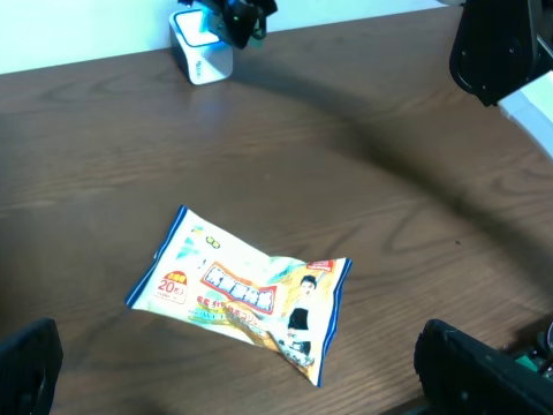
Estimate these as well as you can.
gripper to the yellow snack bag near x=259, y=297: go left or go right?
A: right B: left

A

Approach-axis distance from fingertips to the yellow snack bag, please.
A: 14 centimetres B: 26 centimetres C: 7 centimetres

B

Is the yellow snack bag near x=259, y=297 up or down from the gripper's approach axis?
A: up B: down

B

